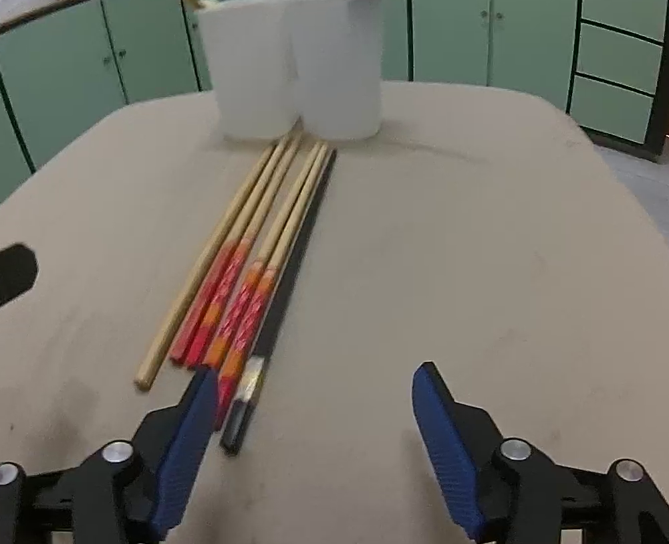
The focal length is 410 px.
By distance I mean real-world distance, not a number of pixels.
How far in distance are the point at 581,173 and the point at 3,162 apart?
5.448 feet

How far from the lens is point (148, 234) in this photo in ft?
0.815

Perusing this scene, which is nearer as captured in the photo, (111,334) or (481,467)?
(481,467)

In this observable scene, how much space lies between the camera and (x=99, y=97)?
135.1 cm

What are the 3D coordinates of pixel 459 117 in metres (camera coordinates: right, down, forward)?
(0.120, -0.146, 0.358)

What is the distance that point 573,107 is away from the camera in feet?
4.709

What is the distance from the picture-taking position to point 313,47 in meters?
0.279

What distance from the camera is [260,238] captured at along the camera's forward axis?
23.4 centimetres

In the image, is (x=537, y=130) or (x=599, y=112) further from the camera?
(x=599, y=112)

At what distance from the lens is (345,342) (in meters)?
0.174

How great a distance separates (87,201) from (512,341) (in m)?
0.324

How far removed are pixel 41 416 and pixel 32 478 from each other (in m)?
0.111

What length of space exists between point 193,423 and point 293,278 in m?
0.121

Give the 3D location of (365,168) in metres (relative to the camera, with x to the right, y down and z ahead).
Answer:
(0.023, -0.075, 0.291)

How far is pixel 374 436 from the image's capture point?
0.140 metres

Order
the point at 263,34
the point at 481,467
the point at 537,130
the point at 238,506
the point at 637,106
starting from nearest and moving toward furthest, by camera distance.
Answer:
the point at 481,467 → the point at 238,506 → the point at 263,34 → the point at 537,130 → the point at 637,106

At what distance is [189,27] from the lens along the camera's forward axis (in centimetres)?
163.4

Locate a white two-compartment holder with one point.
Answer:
(296,65)
